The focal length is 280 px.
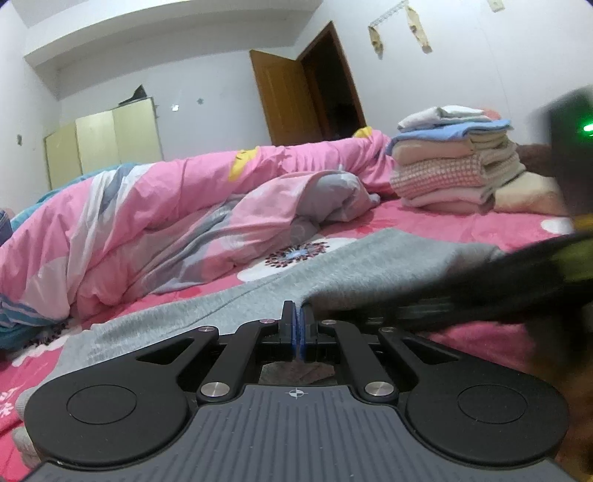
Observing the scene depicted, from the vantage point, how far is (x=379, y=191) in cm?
85.4

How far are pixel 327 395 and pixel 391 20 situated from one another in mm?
2147

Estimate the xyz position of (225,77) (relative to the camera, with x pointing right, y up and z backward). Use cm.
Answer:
(-73.3, 167.3, -238.6)

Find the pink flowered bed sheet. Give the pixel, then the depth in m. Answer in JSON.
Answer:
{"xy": [481, 226], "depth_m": 0.387}

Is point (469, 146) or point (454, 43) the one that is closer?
point (469, 146)

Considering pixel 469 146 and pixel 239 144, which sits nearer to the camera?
pixel 469 146

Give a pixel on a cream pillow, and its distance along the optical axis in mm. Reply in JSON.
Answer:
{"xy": [526, 192], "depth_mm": 373}

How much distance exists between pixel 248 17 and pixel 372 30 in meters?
1.419

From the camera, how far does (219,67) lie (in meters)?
2.335

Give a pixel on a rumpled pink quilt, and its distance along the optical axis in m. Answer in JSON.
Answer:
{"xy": [166, 222], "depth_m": 0.524}

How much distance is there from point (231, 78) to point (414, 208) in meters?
2.537

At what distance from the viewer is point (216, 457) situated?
3.7 cm

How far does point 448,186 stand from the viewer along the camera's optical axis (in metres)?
0.533

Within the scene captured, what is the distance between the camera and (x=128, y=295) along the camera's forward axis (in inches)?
18.67

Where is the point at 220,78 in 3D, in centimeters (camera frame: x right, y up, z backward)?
(-77.6, 166.0, -237.2)

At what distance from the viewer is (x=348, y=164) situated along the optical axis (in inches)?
31.71

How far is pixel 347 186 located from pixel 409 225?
16.7 centimetres

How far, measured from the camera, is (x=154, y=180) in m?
0.503

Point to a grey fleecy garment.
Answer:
(370, 259)

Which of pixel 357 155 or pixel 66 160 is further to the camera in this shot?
pixel 66 160

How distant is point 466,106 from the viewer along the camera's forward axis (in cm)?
121.8
